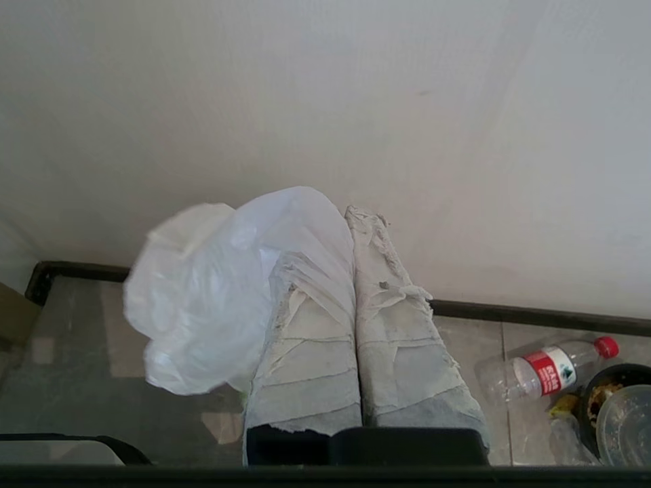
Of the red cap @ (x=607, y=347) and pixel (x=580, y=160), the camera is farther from the red cap @ (x=607, y=347).
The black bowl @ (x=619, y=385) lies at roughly 66 centimetres from the camera.
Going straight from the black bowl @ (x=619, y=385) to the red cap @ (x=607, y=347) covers 7 centimetres.
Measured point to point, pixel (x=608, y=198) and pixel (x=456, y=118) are 20 centimetres apart.
